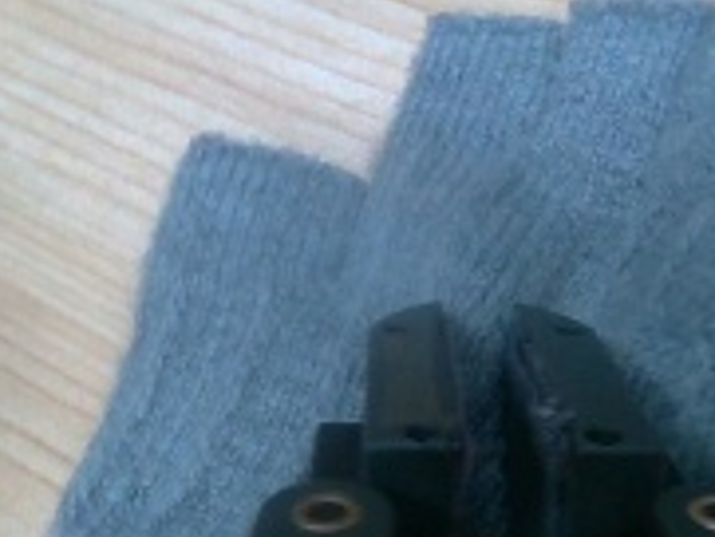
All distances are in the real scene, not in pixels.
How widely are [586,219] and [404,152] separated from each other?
0.093 ft

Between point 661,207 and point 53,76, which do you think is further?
point 53,76

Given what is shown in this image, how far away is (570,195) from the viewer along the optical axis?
0.101m

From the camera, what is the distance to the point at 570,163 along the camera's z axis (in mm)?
103

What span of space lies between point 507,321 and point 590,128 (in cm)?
2.7

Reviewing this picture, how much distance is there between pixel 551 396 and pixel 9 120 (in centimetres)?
12.5

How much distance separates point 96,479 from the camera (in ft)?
0.330

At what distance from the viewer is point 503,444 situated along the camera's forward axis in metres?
0.087

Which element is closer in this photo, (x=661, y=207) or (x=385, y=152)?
(x=661, y=207)

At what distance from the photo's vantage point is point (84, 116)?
160mm

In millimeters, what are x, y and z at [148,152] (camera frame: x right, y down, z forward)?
(-36, -20, 153)

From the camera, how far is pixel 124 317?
5.37 inches

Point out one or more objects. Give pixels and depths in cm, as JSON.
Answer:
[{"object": "glove", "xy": [661, 124], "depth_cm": 9.9}]

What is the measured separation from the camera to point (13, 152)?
15.9 cm

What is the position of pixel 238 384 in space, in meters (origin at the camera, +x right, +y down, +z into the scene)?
(-0.013, 0.013, 0.098)

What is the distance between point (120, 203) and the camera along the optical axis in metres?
0.148

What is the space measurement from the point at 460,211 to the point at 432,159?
0.036 feet

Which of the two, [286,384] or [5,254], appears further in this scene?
[5,254]
